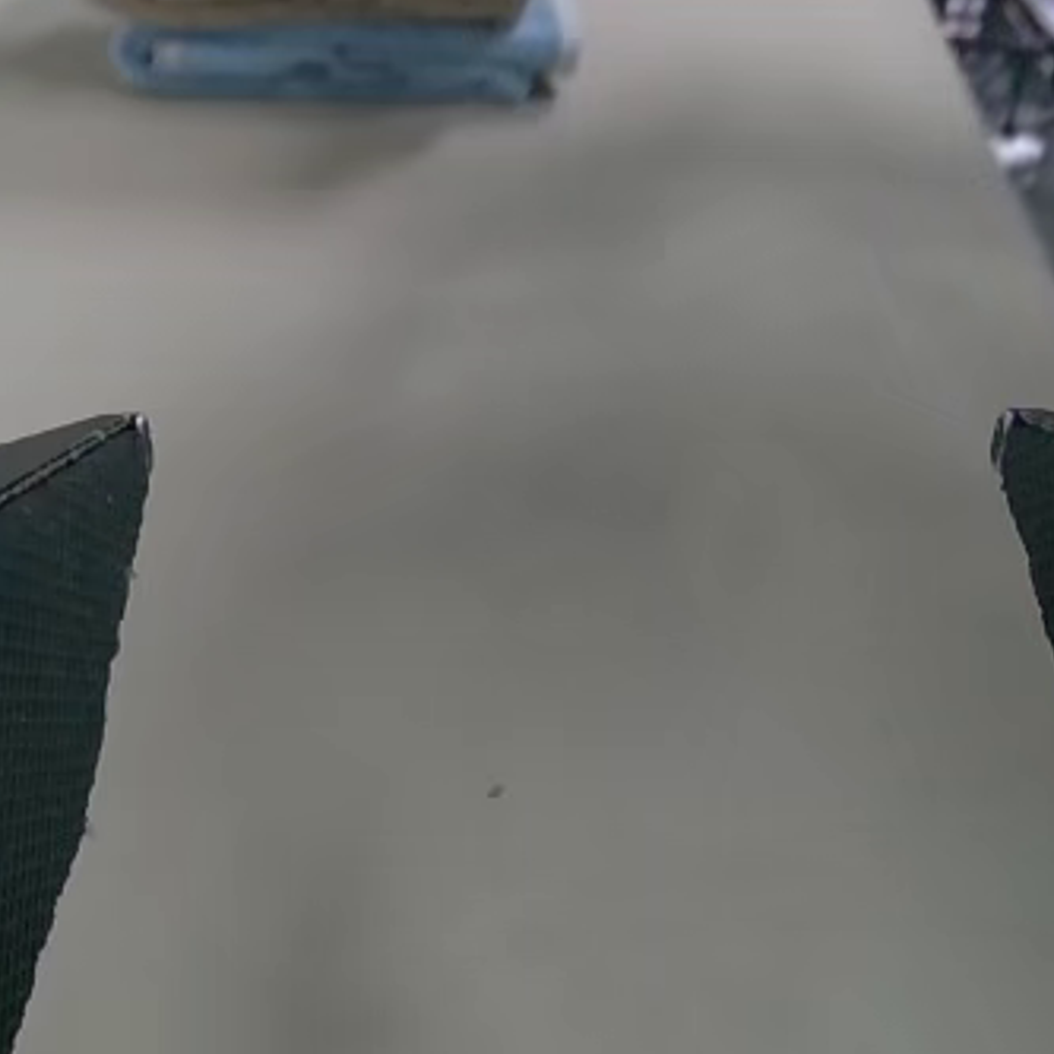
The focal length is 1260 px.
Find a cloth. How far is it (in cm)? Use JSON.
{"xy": [368, 64], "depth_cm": 45.5}
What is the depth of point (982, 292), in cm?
34.6
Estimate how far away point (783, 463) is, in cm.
27.8
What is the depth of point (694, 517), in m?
0.260
